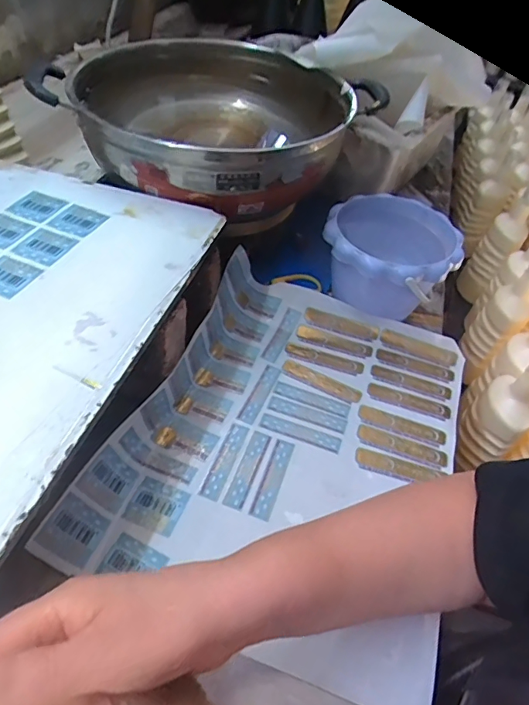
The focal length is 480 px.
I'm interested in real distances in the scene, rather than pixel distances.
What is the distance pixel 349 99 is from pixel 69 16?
85.4cm

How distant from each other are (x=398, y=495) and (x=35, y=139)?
773 mm

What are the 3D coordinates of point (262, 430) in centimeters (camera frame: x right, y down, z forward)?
(-0.2, 7.9, 48.9)

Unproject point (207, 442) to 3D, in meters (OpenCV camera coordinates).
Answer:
(-0.056, 0.089, 0.473)

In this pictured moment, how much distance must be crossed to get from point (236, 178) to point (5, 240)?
22.9 cm

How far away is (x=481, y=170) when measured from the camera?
4.150 feet

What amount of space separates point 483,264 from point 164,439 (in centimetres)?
82.9

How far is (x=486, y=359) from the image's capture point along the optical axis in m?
0.849

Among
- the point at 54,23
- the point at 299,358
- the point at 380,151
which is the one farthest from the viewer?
the point at 54,23

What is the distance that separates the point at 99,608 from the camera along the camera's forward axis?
0.751 feet

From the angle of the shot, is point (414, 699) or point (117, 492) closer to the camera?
point (414, 699)

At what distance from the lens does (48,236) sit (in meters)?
0.461

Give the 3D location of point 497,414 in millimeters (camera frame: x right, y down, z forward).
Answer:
(308, 82, 634)

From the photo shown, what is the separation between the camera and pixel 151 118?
87.5 cm

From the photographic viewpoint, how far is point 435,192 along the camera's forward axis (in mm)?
899

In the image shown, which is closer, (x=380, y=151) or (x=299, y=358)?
(x=299, y=358)

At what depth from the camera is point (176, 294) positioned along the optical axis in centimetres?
42.4

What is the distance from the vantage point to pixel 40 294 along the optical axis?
41.2 centimetres

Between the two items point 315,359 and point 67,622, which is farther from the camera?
point 315,359

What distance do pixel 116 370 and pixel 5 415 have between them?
0.079 metres

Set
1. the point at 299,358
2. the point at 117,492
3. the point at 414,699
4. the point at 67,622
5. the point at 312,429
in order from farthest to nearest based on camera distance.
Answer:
the point at 299,358 → the point at 312,429 → the point at 117,492 → the point at 414,699 → the point at 67,622

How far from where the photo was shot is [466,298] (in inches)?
43.77

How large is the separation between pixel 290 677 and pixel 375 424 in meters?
0.245
